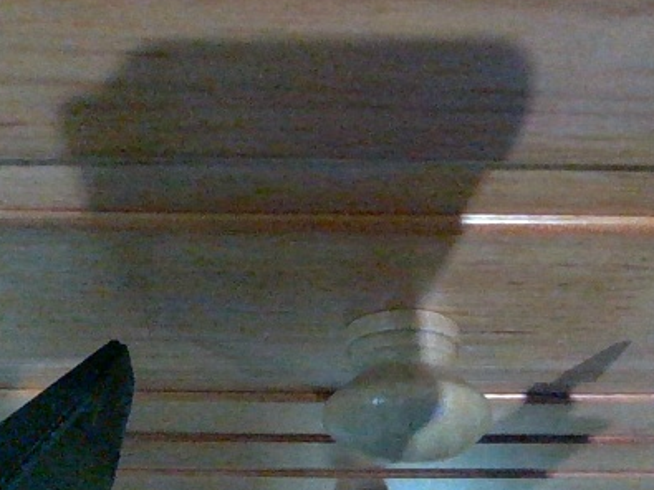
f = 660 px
Prompt: how far away is the spot at (360, 396) from the camera in this shot
No need to be exact. Don't use digits.
Response: Ten centimetres.

Prompt: At what distance from the camera does the spot at (331, 163) appear? No need to be exact. Don't use digits.
Response: Seven centimetres.

Prompt: what depth is the spot at (505, 76) at
No need to be exact. Don't use digits.
Response: Six centimetres.

Prompt: What's the camera's distance to the spot at (33, 452)? No need to be exact. Don't use digits.
Response: Seven centimetres.

Prompt: Where along the depth axis is the spot at (67, 424), counting from the camera? No need to be exact. Don't use digits.
Response: Eight centimetres.

Prompt: I'm wondering how far the spot at (331, 163) is from the spot at (125, 177). No need to be exact. Don't use digits.
Response: Two centimetres.

Prompt: what's the real distance the spot at (67, 424) to the spot at (360, 396)
No need to be exact. Don't use digits.
Response: Four centimetres.

Prompt: is the camera less than 4 centimetres away from the spot at (47, 479)
True or false?
Response: False.

